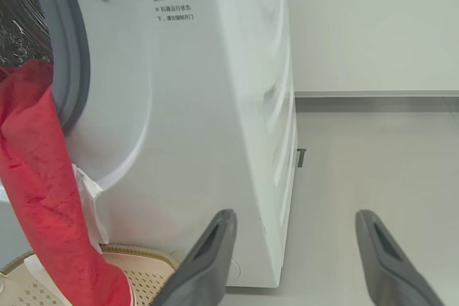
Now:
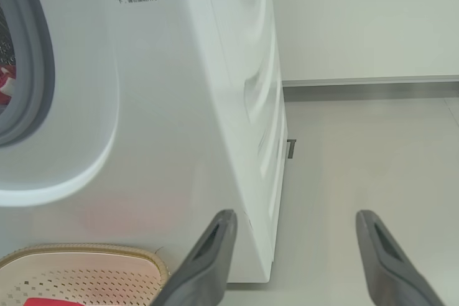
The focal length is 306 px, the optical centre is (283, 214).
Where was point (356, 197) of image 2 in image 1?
[362, 204]
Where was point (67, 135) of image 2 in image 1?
[95, 140]
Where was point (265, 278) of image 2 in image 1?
[275, 284]
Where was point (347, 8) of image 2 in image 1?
[359, 23]
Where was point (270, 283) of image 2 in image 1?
[279, 288]
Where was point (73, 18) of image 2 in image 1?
[112, 32]
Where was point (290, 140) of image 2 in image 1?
[300, 150]
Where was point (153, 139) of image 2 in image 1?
[179, 146]
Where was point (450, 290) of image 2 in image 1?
[456, 300]
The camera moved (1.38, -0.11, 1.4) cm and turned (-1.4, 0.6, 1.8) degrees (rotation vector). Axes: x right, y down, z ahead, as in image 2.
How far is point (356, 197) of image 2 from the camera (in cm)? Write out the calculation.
Match in image 1: (362, 204)
Lens distortion: small
Without the rotation = (362, 204) rotated by (1.4, -0.6, -1.8) degrees = (358, 194)
Parallax in y = 194 - 197 = -3 px, too small to triangulate
Depth by eye ≈ 64.1 cm
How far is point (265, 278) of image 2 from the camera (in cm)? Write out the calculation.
Match in image 1: (275, 284)
Lens distortion: small
Without the rotation = (275, 284) rotated by (1.4, -0.6, -1.8) degrees = (274, 276)
Parallax in x = 274 - 265 = 9 px, too small to triangulate
Depth by eye ≈ 48.1 cm
